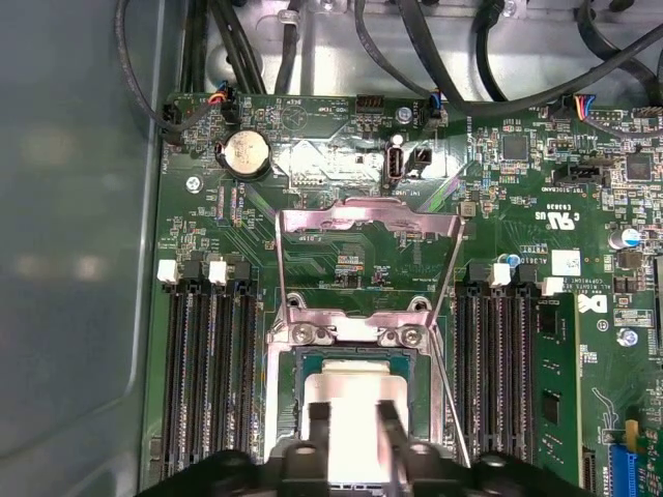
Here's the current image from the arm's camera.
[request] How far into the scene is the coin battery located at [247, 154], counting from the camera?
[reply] Close to 7.1in.
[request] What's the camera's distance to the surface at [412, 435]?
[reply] Roughly 6.9in.
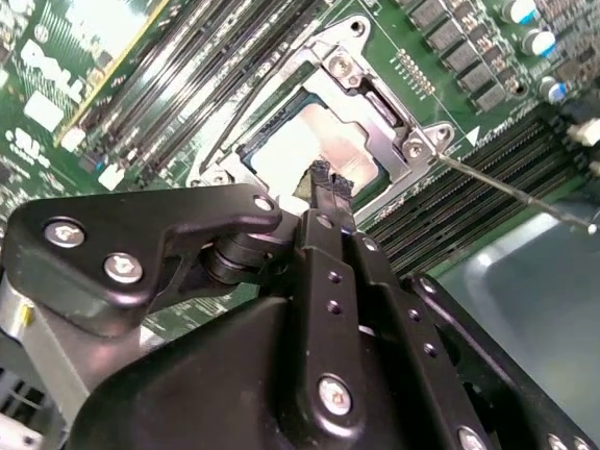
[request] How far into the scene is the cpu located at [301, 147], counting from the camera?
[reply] Close to 6.7in.
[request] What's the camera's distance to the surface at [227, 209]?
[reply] Roughly 4.0in.
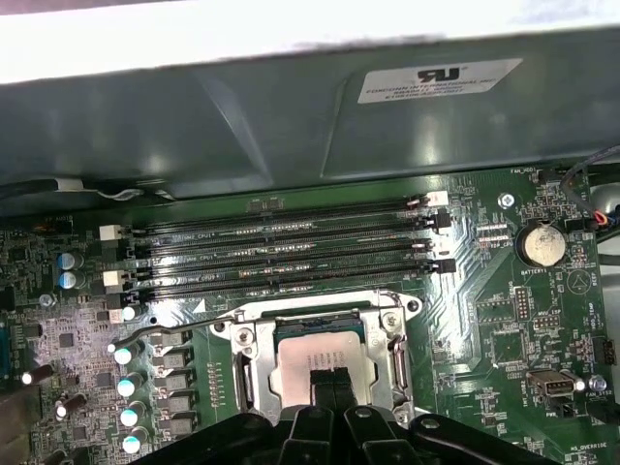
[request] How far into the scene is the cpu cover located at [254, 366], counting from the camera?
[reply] Close to 7.1in.
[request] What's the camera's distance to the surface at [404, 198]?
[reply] Roughly 7.3in.
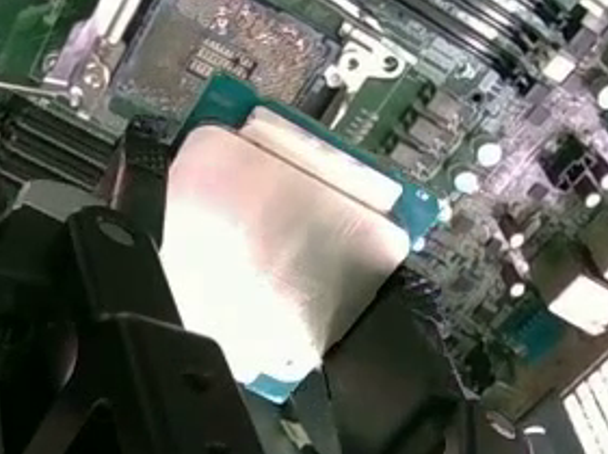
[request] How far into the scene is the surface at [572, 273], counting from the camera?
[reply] Close to 12.1in.
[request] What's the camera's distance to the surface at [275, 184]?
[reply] Roughly 5.6in.
